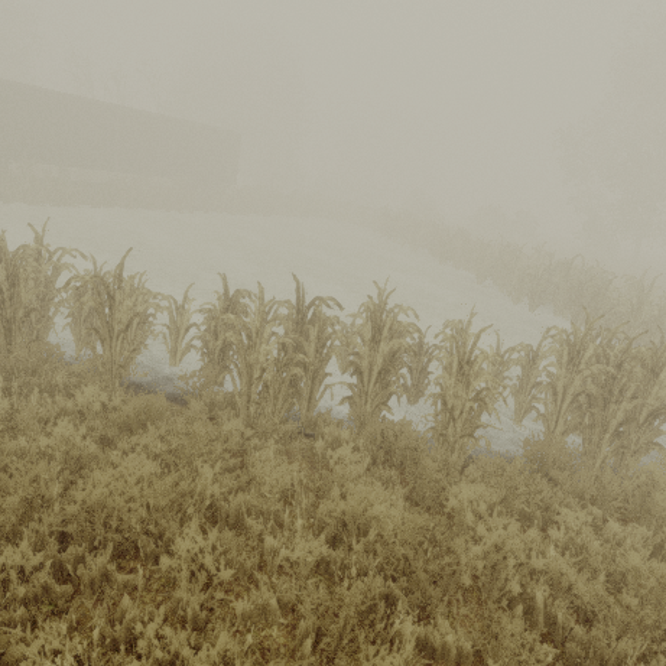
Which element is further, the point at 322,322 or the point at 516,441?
the point at 516,441

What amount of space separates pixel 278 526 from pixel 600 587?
2832 mm

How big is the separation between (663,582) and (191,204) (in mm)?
29046

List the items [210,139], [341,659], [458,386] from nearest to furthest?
1. [341,659]
2. [458,386]
3. [210,139]

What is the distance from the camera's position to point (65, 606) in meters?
3.44

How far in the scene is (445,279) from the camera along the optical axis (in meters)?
20.0

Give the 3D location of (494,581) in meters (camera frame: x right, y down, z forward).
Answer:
(1.37, 2.10, 4.08)

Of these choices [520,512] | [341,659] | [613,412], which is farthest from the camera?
[613,412]

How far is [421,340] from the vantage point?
24.1 feet

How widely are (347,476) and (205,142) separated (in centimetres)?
3153

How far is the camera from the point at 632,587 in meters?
4.19

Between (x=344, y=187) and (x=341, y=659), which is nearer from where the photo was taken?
(x=341, y=659)

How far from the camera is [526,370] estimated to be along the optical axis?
723 cm

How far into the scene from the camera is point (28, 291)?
6738mm

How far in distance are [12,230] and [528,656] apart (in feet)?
68.9

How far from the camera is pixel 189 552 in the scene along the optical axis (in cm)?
358

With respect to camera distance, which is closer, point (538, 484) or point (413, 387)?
point (538, 484)

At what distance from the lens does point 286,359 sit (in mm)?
5751

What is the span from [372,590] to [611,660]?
6.05ft

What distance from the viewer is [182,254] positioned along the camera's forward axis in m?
18.4

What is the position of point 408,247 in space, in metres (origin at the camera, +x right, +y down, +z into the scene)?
(4.64, -5.35, 28.50)

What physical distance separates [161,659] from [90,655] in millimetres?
420
